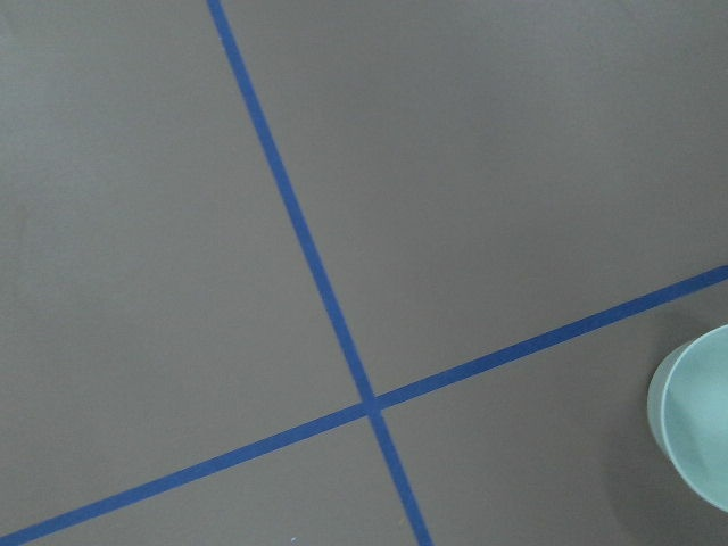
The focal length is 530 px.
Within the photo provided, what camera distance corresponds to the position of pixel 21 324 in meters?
0.379

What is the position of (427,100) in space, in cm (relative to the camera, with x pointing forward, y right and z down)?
(37.5, 4.5, -12.4)

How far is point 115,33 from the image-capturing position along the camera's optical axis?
390 millimetres

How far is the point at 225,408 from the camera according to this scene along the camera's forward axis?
0.368 meters

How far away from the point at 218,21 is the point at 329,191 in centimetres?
15.1

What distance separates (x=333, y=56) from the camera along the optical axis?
1.247ft

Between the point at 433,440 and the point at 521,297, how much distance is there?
0.115m

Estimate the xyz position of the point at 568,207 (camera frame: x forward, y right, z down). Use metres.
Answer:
(0.365, 0.141, -0.047)

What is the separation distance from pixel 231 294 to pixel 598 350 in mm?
256

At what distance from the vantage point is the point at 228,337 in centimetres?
37.1

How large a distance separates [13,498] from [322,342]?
246mm

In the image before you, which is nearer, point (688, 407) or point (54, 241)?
point (688, 407)

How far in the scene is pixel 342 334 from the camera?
0.367 meters

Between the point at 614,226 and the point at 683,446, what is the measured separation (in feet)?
0.505

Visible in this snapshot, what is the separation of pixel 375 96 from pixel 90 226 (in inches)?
8.91

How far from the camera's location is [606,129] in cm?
36.8

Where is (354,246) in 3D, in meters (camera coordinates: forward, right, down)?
(0.371, -0.007, -0.020)

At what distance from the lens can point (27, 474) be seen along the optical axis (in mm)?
372

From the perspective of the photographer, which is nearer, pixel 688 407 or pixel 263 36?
pixel 688 407

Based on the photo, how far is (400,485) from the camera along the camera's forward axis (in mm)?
359
